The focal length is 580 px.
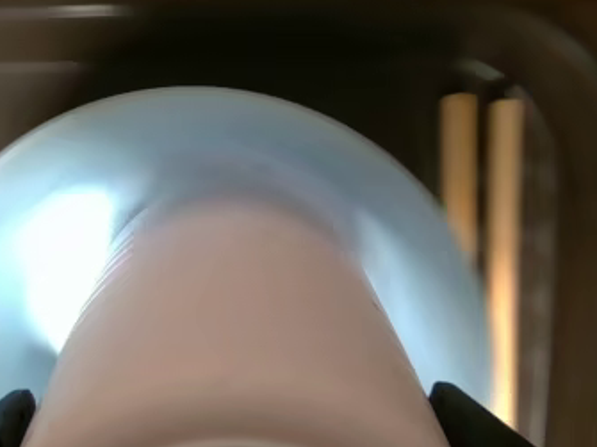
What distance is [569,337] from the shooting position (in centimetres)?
17.3

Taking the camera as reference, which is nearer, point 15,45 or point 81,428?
point 81,428

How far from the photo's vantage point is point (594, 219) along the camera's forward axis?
0.556 ft

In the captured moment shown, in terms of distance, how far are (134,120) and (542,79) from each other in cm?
11.2

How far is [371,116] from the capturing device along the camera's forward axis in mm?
158

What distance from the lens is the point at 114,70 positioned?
148 mm

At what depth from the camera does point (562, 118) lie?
0.538 feet

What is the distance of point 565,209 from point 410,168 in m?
0.043

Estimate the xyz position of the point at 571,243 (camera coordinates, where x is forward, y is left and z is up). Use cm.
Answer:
(16.9, -7.3, -0.5)

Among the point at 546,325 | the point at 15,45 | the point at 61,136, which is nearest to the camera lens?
the point at 61,136

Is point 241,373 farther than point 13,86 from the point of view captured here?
No

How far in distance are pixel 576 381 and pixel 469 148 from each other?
2.96 inches

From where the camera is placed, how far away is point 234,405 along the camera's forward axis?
61 mm

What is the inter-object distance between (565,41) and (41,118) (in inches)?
5.53

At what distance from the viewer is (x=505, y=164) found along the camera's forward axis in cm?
15.9

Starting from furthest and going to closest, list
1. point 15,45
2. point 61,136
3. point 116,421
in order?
point 15,45, point 61,136, point 116,421

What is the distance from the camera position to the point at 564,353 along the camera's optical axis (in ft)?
0.568

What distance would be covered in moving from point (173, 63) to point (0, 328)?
0.080 m

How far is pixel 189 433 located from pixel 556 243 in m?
0.137

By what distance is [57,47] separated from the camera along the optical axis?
14.5 centimetres

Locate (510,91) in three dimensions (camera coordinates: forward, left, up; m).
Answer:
(0.161, -0.055, 0.035)

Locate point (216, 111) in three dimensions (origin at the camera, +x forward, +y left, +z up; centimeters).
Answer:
(10.8, 1.6, 2.1)

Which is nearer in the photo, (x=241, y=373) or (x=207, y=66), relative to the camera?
(x=241, y=373)
